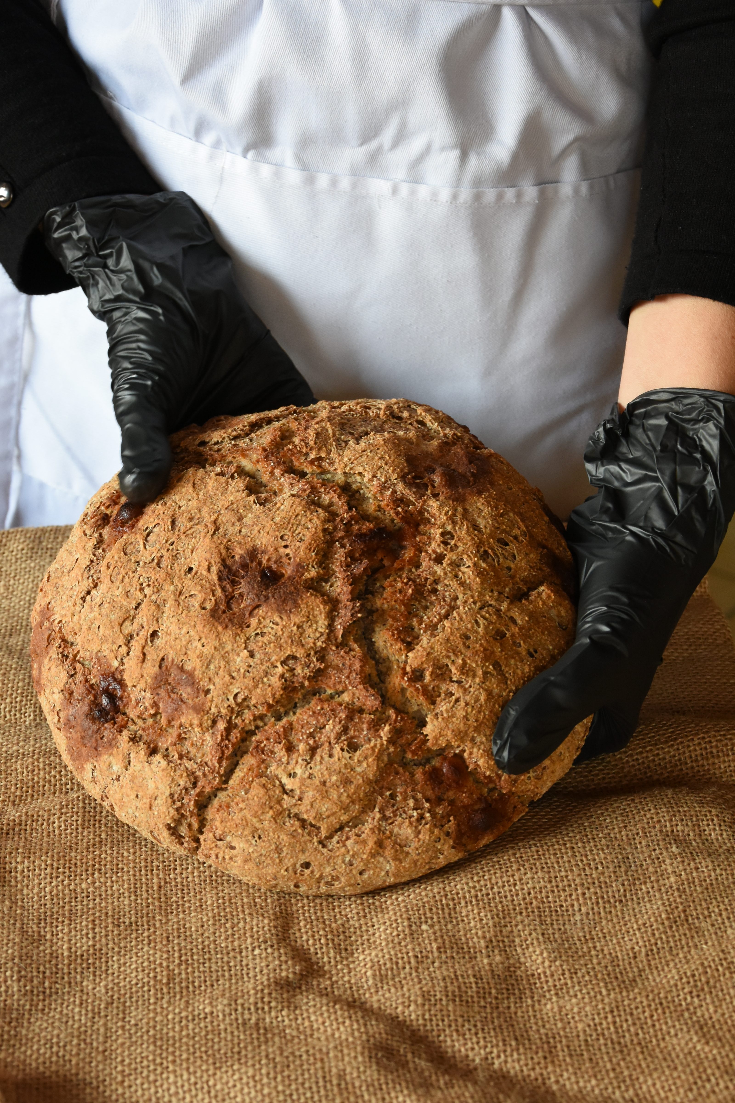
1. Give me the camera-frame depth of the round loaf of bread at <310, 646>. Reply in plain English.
The depth is 54.8 cm.
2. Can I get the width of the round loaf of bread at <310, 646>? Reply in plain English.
It measures about 26.4 cm.
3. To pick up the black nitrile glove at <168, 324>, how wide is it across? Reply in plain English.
My estimate is 8.3 cm.
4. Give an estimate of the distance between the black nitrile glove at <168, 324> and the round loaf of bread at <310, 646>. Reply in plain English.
roughly 23.7 cm
